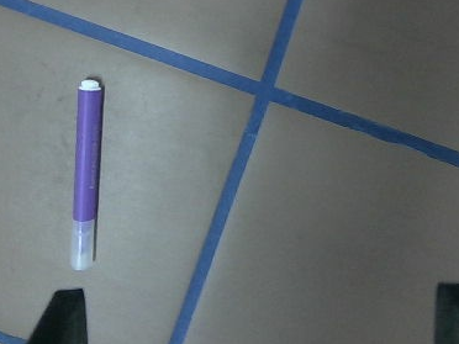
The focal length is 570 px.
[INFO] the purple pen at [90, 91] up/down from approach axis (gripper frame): up: 1.3 in
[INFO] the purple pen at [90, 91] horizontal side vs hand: left
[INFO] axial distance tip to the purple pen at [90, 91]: 9.2 in
